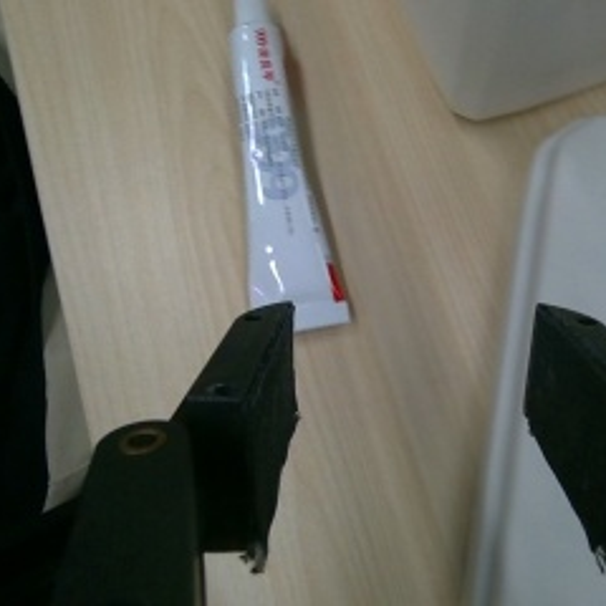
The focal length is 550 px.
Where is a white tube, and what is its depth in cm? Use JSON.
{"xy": [294, 276], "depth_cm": 19.4}
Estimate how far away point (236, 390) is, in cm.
7.4
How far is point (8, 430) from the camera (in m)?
0.261
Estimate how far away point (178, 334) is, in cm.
20.1
